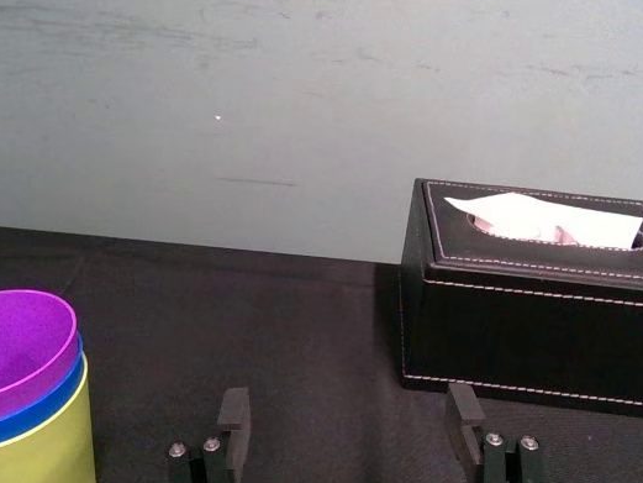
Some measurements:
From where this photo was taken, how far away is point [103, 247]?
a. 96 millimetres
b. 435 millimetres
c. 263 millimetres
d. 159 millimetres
b.
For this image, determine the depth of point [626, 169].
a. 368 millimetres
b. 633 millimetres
b.
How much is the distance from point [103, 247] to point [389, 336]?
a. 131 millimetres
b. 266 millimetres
b.
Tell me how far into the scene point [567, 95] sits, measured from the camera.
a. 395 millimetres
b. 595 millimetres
b.
